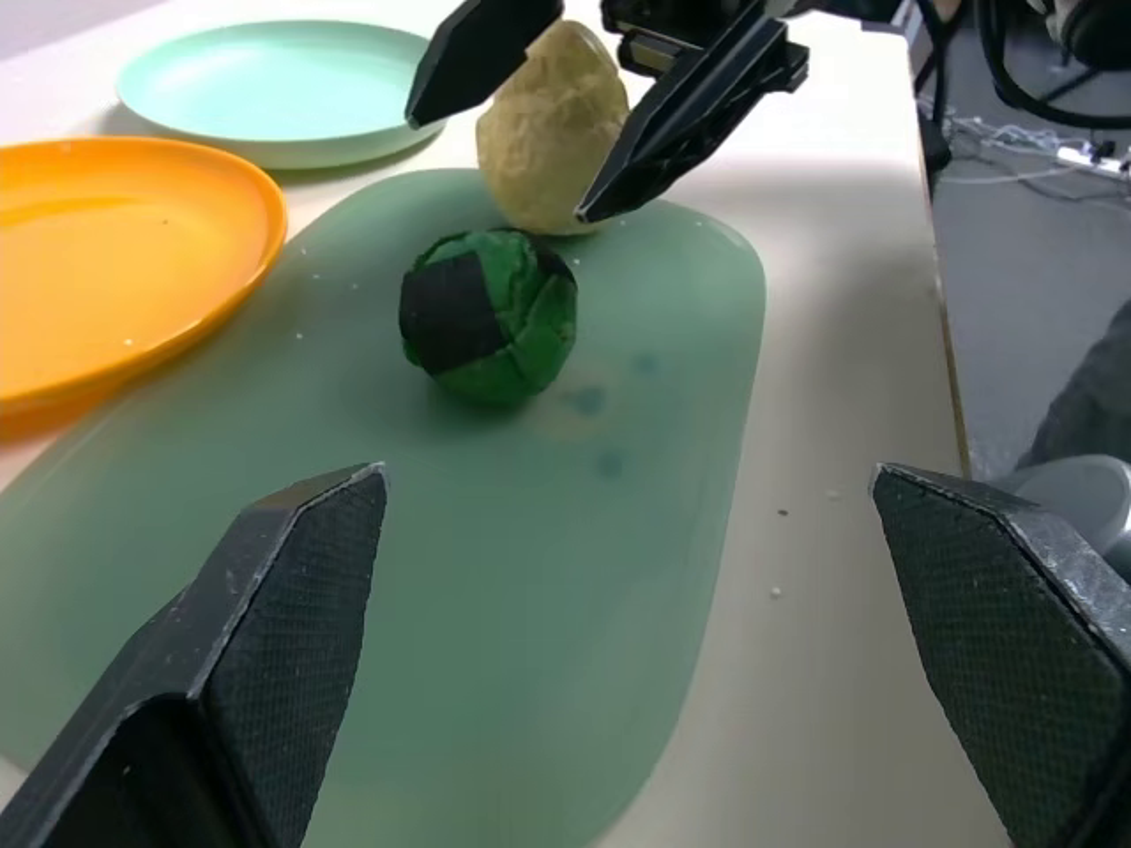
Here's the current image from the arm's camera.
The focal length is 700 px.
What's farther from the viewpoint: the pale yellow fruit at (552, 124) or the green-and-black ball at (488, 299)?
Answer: The pale yellow fruit.
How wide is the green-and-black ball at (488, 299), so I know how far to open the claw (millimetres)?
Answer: 55 mm.
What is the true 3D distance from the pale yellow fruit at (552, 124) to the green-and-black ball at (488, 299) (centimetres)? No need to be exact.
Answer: 11 cm.
